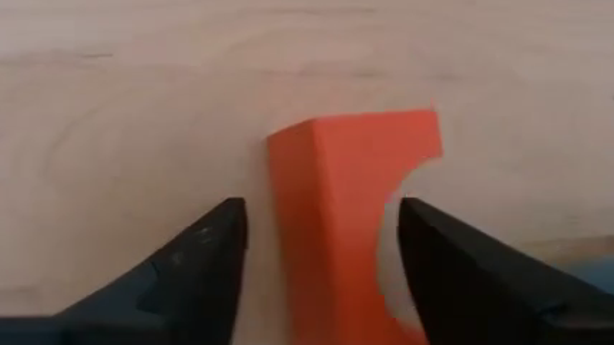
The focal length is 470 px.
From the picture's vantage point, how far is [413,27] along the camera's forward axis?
12.1 centimetres

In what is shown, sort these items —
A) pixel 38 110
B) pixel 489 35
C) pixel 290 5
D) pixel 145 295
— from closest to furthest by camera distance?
pixel 145 295 < pixel 38 110 < pixel 290 5 < pixel 489 35

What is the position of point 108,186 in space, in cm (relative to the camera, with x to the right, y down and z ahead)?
(-4.1, 0.3, 9.3)

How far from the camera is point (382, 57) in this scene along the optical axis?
118 mm

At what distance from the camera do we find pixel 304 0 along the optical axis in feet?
0.361

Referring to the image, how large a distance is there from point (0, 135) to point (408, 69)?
0.310 feet

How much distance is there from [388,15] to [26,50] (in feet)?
0.277

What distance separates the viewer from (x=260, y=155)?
10.3 cm

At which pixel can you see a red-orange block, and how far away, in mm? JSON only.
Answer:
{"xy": [349, 239], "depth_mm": 94}

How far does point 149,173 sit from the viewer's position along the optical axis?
9.6 cm

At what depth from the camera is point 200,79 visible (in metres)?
0.101

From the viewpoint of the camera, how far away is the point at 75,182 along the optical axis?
91 millimetres

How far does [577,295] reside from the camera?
0.066 meters

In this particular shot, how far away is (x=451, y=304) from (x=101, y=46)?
3.31 inches

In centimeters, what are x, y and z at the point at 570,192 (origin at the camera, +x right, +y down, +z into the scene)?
(7.5, 0.5, 13.8)

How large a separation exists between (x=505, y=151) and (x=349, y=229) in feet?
0.201

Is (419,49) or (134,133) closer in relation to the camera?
(134,133)

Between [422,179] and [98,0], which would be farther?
[422,179]
